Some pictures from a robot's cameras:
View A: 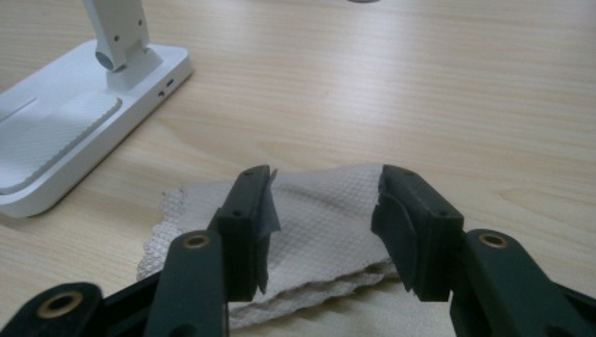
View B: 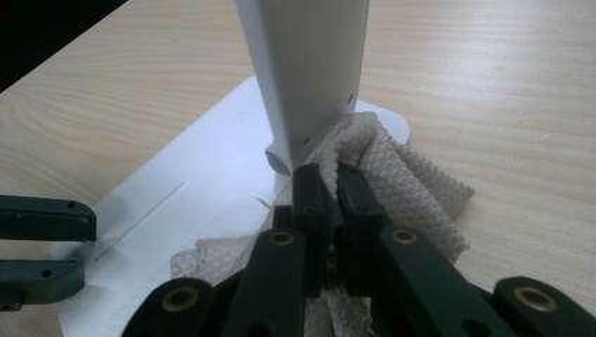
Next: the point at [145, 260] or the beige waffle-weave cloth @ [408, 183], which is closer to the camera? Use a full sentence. Checking the point at [145, 260] against the beige waffle-weave cloth @ [408, 183], the one with less depth is the beige waffle-weave cloth @ [408, 183].
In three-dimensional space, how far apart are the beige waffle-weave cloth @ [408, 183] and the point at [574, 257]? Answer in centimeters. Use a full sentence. The beige waffle-weave cloth @ [408, 183] and the point at [574, 257] sit about 7.4cm from each other.
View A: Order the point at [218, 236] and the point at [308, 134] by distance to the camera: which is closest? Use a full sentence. Of the point at [218, 236] and the point at [308, 134], the shallower in depth is the point at [218, 236].
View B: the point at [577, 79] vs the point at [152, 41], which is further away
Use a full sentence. Of the point at [577, 79] and the point at [152, 41], the one farther from the camera is the point at [152, 41].
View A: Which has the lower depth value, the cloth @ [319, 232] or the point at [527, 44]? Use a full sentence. Looking at the cloth @ [319, 232] and the point at [527, 44], what sits nearer the lens is the cloth @ [319, 232].
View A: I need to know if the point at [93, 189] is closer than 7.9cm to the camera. nope
